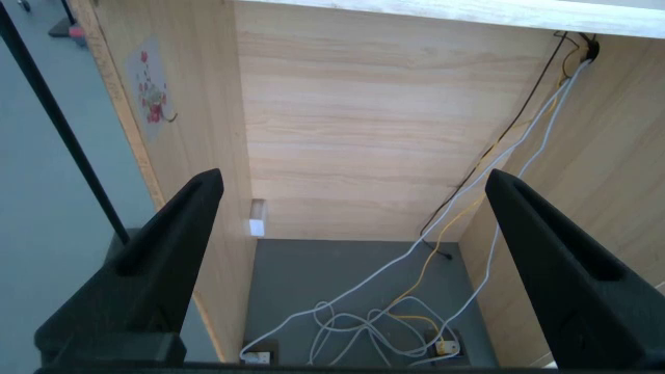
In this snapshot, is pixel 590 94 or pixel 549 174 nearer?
pixel 590 94

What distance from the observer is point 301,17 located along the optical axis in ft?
2.25

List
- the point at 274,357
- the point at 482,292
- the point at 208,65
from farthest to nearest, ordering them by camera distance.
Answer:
the point at 482,292
the point at 274,357
the point at 208,65

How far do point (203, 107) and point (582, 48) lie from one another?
30.53 inches

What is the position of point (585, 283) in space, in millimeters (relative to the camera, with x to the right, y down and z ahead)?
(60, 20, 85)

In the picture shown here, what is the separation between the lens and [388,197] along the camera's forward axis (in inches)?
42.26

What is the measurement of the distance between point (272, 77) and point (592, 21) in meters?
0.65

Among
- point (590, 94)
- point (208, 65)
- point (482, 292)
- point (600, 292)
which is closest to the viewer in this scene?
point (600, 292)

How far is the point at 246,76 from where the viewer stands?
0.77 metres

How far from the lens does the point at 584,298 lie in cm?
8.4

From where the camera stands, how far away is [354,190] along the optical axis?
1045 mm

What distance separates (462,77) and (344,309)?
70.6cm

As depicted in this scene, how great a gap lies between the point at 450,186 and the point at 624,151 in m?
0.43

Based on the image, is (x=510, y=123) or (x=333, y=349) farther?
(x=333, y=349)

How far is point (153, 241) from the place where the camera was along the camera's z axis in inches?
3.77

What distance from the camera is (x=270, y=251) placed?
1144 millimetres

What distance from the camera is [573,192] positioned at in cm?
77.9

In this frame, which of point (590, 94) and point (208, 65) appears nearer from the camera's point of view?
point (208, 65)

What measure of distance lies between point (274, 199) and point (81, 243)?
2.267 ft

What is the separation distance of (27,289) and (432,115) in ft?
4.20

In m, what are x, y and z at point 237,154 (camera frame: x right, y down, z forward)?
(-0.206, -0.095, 0.767)

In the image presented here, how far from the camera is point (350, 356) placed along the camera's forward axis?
3.256 feet

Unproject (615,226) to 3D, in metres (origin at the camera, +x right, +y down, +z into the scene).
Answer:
(0.544, 0.053, 0.688)
